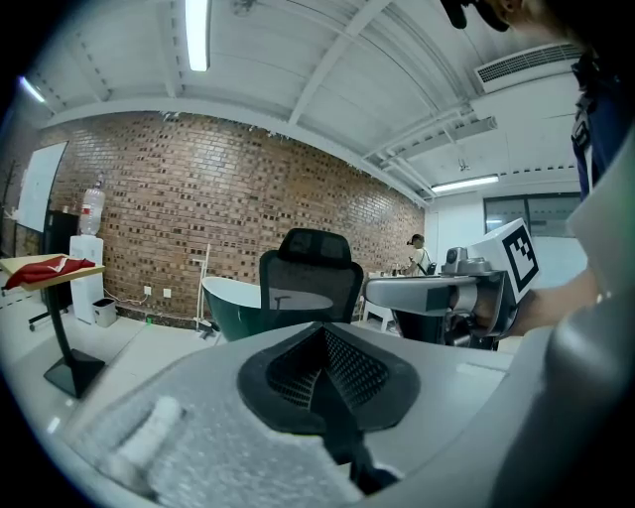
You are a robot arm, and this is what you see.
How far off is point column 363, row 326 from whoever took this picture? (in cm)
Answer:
roughly 206.7 centimetres
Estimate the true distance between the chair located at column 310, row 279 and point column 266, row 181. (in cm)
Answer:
roughly 136.9 centimetres
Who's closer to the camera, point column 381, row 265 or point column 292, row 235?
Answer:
point column 292, row 235
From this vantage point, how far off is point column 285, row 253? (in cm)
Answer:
roughly 68.8 centimetres
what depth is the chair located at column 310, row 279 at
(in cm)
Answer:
roughly 71.2 centimetres
